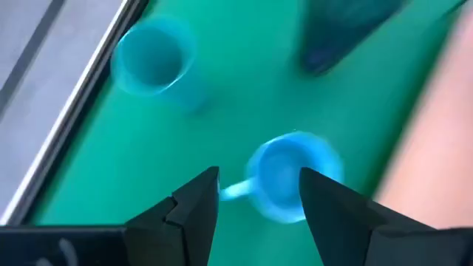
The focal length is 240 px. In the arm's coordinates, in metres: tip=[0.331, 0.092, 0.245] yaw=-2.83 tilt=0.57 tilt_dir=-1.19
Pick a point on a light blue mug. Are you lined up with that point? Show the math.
Light blue mug: pixel (270, 191)
Spot straight below the gripper: (254, 184)
Offset right in the picture ≈ 0.016 m
Offset up in the picture ≈ -0.007 m
Picture right, in the arm's axes = (cos(yaw), sin(yaw)) = (cos(-2.83), sin(-2.83)) = (-0.952, -0.307)
Picture up, in the arm's axes = (-sin(yaw), cos(yaw)) = (0.307, -0.952)
Move = offset right · picture right + offset up · picture up = 0.016 · (-0.952, -0.307) + (-0.007) · (0.307, -0.952) = (-0.017, 0.002) m
Goal = tip + move = (0.331, 0.092) + (-0.017, 0.002) = (0.314, 0.094) m
Length of the move = √((-0.017)² + 0.002²) = 0.017 m
Lined up (within 0.02 m)? 0.017 < 0.02, so yes
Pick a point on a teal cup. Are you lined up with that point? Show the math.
Teal cup: pixel (153, 58)
Spot straight below the gripper: (254, 184)
Offset right in the picture ≈ -0.113 m
Offset up in the picture ≈ 0.139 m
Picture right, in the arm's axes = (cos(yaw), sin(yaw)) = (cos(-2.83), sin(-2.83)) = (-0.952, -0.307)
Picture up, in the arm's axes = (-sin(yaw), cos(yaw)) = (0.307, -0.952)
Move = offset right · picture right + offset up · picture up = -0.113 · (-0.952, -0.307) + 0.139 · (0.307, -0.952) = (0.150, -0.098) m
Goal = tip + move = (0.331, 0.092) + (0.150, -0.098) = (0.481, -0.006) m
Length of the move = √(0.150² + (-0.098)²) = 0.179 m
Lined up (within 0.02 m)? 0.179 ≥ 0.02, so no
